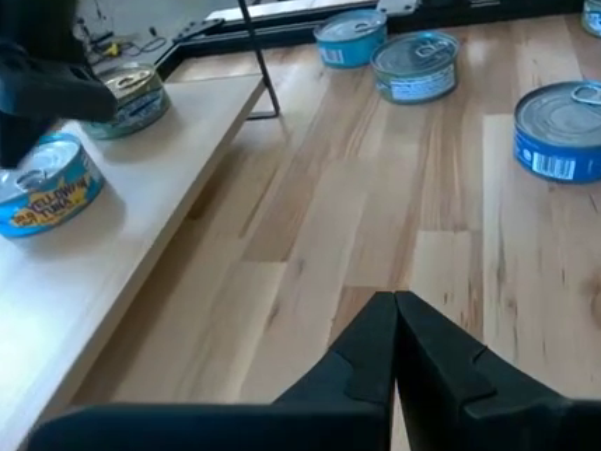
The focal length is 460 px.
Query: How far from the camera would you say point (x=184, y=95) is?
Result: ~46.5cm.
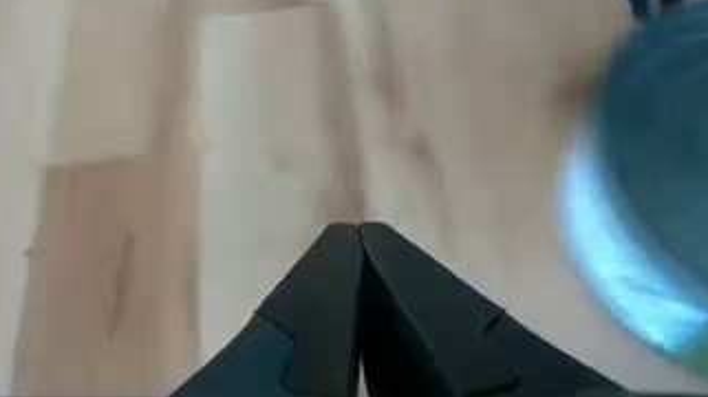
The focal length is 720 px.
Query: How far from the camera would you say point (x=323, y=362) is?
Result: ~6.5cm.
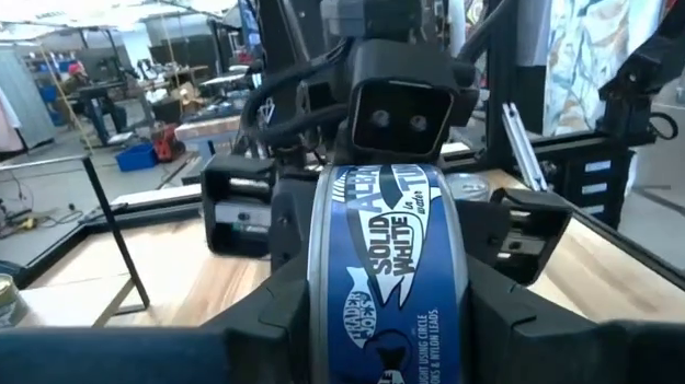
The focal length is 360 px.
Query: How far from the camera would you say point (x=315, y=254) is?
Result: ~8.0cm.
